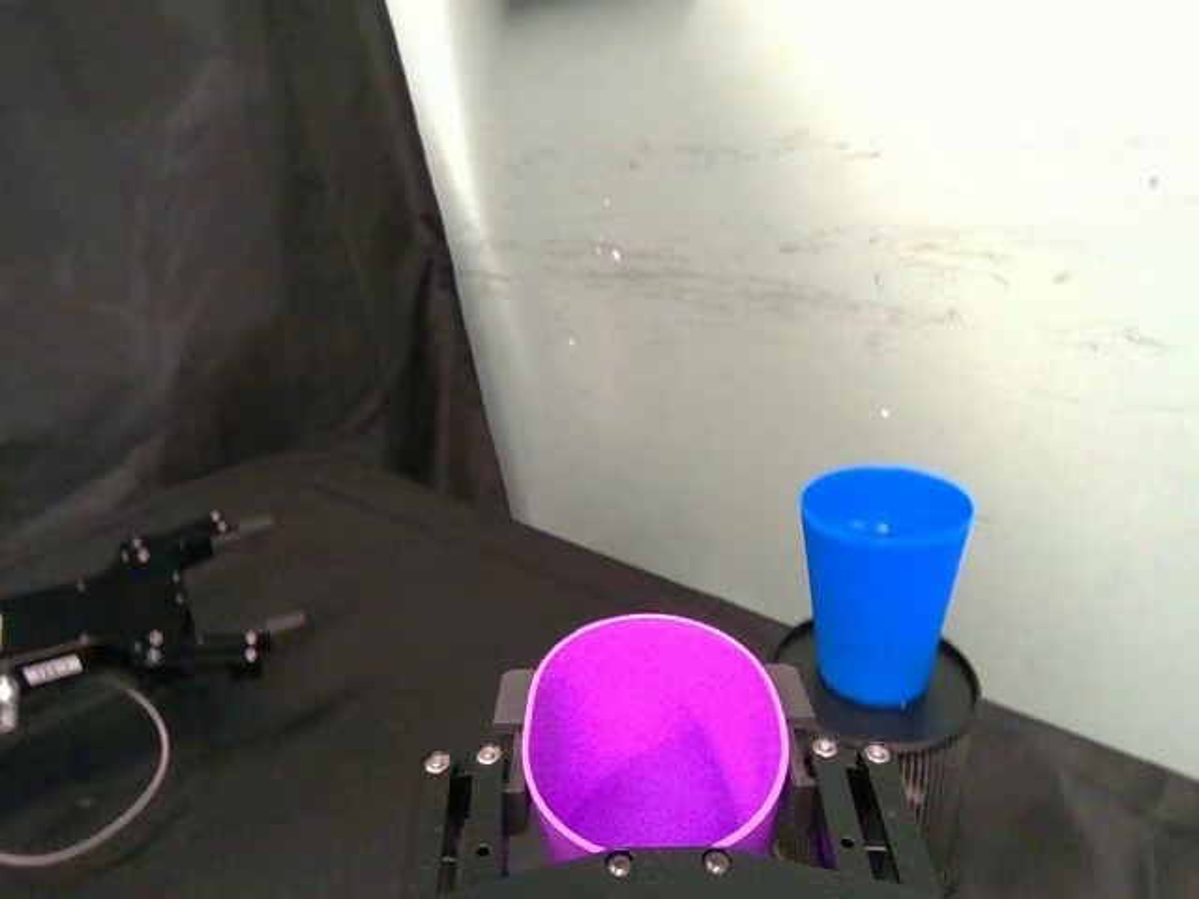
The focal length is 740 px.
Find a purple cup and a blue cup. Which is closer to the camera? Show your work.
Purple cup: at (656, 725), depth ≈ 16.8 cm
Blue cup: at (855, 538), depth ≈ 25.9 cm
Comparison: 16.8 < 25.9
Closer to the camera: purple cup
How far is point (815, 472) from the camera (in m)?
0.781
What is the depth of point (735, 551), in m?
0.898
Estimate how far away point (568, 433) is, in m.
1.014
